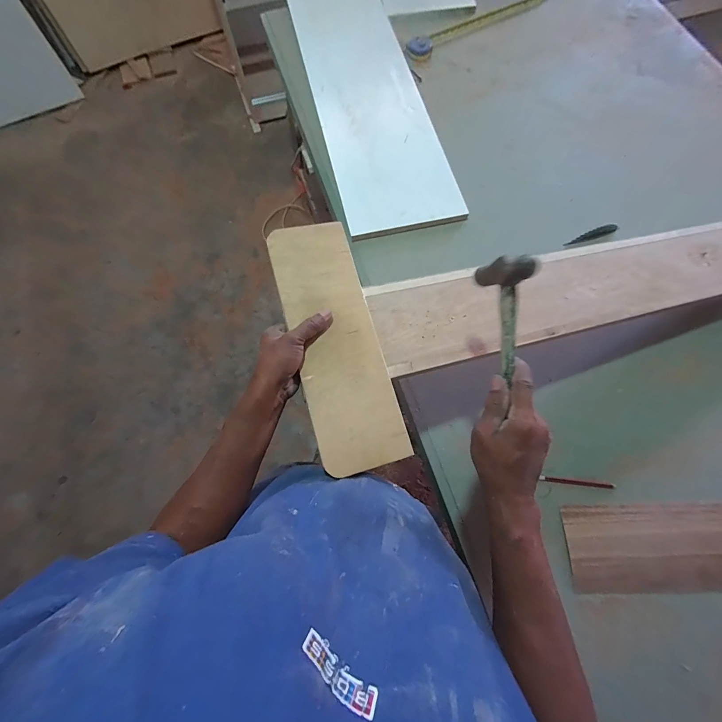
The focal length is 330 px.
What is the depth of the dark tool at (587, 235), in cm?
78.2
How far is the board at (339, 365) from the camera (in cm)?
46.2
